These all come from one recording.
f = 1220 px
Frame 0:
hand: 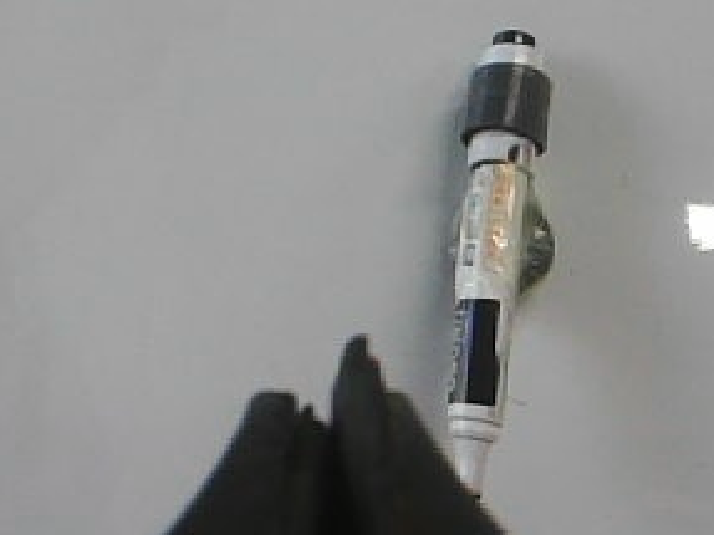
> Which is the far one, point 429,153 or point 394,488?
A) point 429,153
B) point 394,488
A)
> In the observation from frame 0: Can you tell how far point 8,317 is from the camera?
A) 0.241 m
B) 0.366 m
B)
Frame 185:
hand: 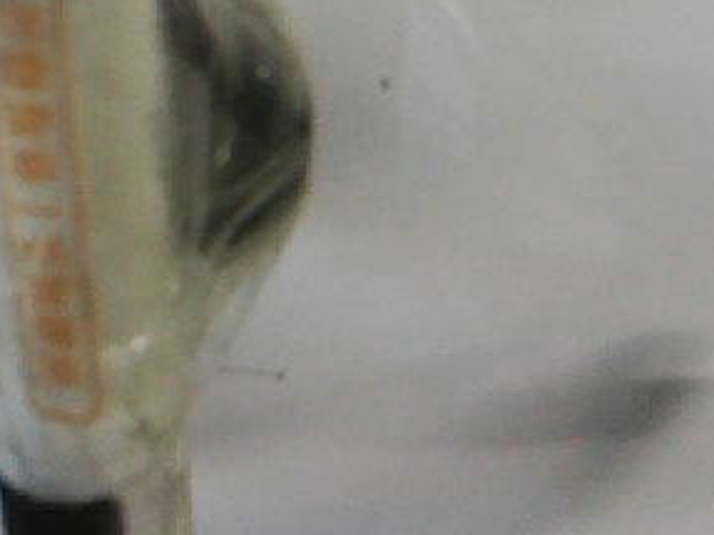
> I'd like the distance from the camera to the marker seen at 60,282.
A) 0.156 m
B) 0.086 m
B)
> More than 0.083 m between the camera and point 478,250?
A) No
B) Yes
B)
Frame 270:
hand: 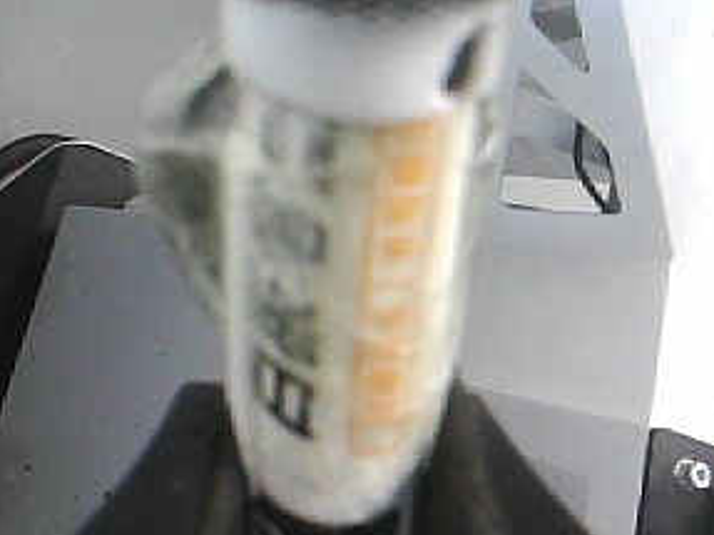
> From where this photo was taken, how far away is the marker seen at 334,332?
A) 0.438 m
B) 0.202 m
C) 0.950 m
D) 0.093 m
D)
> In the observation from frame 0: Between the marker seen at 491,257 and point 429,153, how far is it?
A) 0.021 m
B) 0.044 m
B)
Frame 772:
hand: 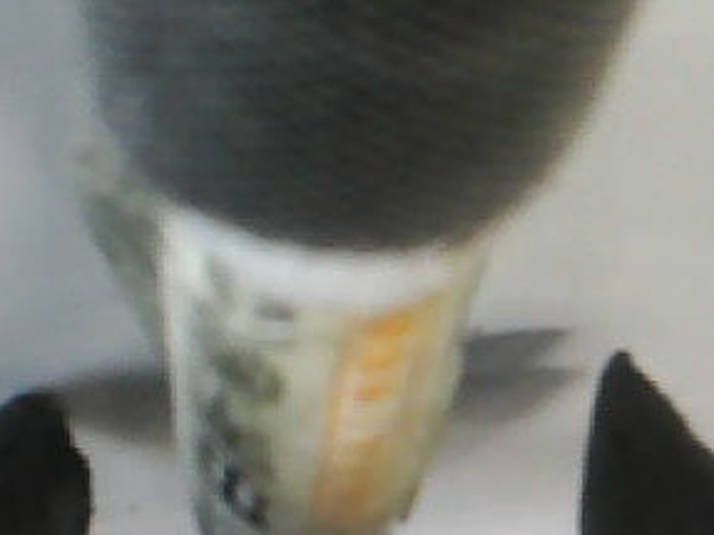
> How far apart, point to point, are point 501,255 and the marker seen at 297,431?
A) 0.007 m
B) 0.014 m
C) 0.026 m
C)
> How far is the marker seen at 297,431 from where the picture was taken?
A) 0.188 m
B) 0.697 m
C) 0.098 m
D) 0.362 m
C)
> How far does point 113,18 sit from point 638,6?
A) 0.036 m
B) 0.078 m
A)
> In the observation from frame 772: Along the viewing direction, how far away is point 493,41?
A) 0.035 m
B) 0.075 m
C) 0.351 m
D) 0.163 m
B)
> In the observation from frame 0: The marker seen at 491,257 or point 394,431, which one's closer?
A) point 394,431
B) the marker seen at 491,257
A)
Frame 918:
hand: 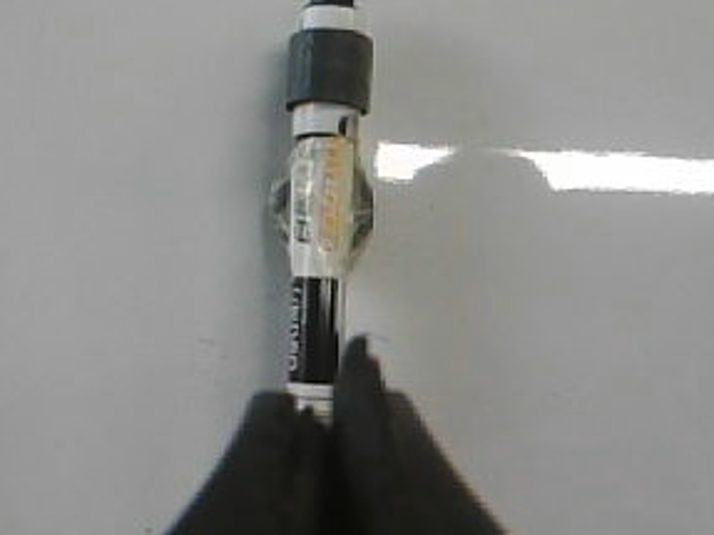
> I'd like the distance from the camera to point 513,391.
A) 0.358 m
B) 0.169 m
A)
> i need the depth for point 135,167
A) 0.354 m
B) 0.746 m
A)
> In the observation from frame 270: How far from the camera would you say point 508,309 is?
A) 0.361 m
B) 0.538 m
B)
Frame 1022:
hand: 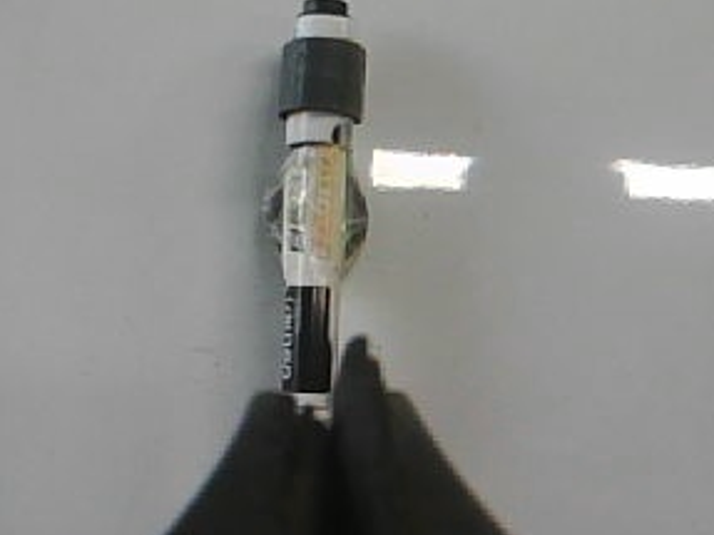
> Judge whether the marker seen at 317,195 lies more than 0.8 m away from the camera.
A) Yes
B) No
B)
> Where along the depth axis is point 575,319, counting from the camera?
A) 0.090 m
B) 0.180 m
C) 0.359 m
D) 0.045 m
C)
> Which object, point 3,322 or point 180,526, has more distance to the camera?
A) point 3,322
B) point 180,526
A)
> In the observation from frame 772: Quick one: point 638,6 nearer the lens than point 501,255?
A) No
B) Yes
B)
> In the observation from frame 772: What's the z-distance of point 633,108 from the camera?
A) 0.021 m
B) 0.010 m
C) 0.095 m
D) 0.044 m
C)
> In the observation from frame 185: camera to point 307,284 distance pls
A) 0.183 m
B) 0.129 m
B)
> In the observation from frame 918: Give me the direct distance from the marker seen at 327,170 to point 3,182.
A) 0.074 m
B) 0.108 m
B)
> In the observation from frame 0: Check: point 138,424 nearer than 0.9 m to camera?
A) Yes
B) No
A)
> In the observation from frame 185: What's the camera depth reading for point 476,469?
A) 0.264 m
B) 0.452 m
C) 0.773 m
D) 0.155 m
D)
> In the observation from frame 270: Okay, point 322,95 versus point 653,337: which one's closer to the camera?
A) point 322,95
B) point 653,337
A)
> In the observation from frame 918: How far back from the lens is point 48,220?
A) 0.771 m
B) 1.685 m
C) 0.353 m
C)
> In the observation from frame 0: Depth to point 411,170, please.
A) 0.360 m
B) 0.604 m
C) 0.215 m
A)
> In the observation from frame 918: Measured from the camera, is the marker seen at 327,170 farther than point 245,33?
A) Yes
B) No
B)
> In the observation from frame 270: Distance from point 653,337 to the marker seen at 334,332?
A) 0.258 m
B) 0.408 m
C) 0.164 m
B)
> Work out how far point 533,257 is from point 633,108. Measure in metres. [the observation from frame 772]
0.020 m
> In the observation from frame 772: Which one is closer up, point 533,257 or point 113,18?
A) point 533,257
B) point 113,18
B)
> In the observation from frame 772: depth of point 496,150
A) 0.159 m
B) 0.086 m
B)
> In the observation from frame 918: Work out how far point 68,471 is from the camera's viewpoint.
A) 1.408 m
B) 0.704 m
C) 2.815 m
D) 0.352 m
D)
